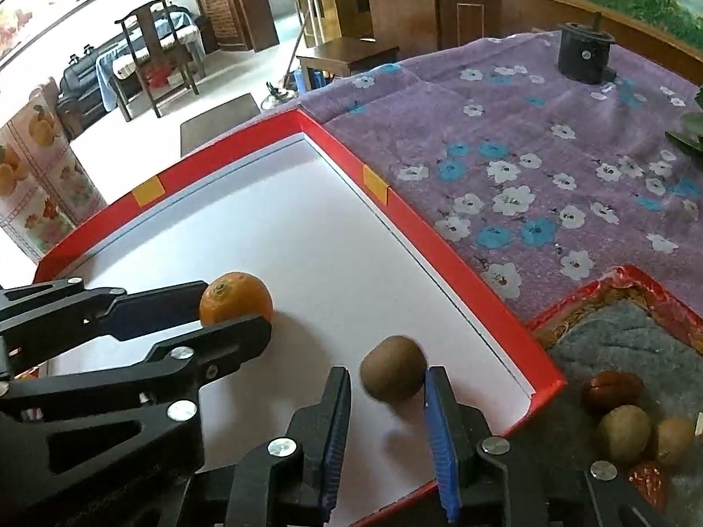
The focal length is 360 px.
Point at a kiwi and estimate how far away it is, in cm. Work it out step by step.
Location: (393, 369)
Opposite edges: (370, 396), (419, 346)
Apparent size = √((419 − 370)² + (396 − 346)²) = 70 px
True size ≈ 2.5 cm
Distance from the camera = focal length × true size / apparent size = 360 × 2.5 / 70 = 12.9 cm
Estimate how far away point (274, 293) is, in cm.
17.3
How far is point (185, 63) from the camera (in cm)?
226.4
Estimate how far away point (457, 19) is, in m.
1.052
